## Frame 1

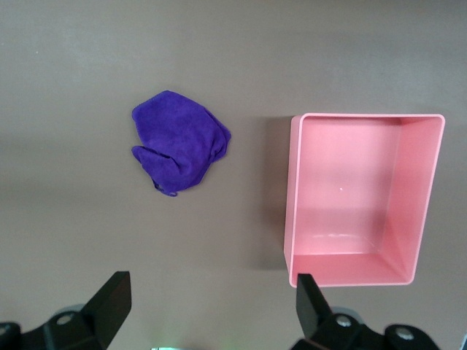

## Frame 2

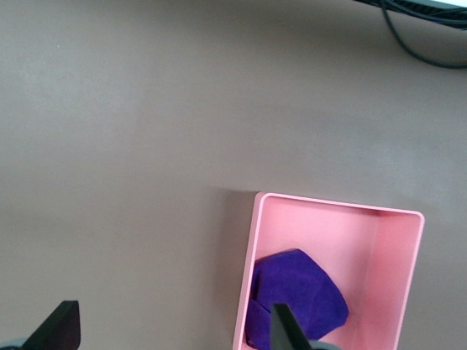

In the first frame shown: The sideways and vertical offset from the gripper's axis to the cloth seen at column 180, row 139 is 0.089 m to the left and 0.085 m up.
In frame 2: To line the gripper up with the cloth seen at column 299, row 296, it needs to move 0.183 m to the right.
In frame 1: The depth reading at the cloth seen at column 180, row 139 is 0.529 m.
